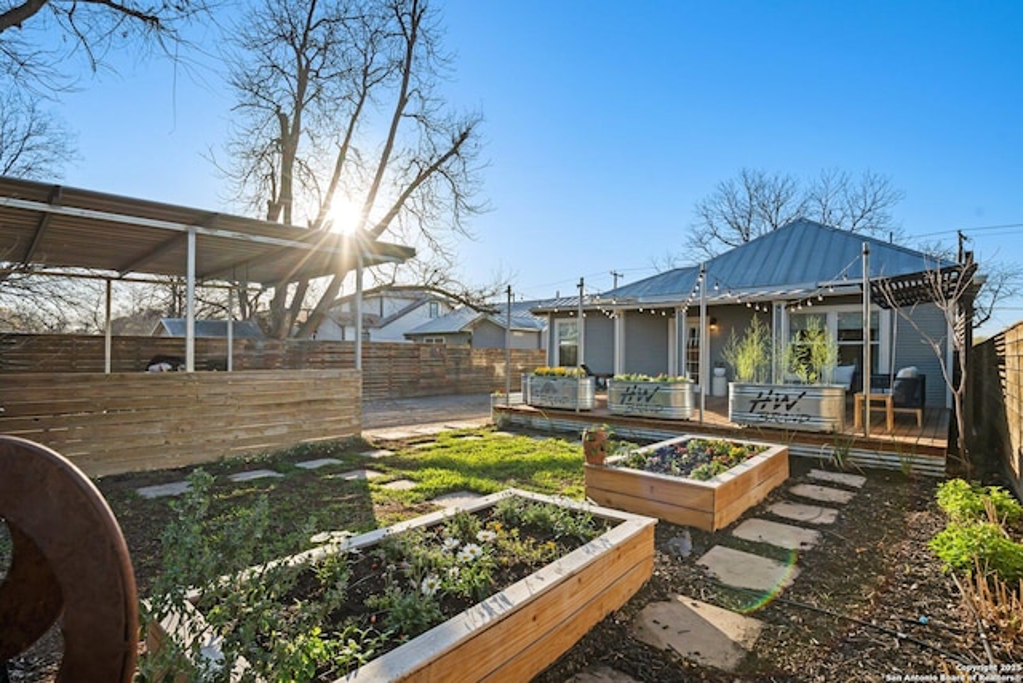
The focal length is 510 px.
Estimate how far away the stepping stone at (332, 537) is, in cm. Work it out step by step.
Opposite edges: (309, 538), (356, 534)
Actual size ≈ 25.0 cm
Apparent size = √((356 − 309)² + (538 − 534)²) = 47 px
Distance from the camera = focal length × actual size / apparent size = 510 × 25.0 / 47 = 271.3 cm
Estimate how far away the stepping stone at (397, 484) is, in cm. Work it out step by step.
Opposite edges: (381, 485), (417, 485)
Actual size ≈ 36.8 cm
Apparent size = 417 − 381 = 36 px
Distance from the camera = focal length × actual size / apparent size = 510 × 36.8 / 36 = 521.3 cm
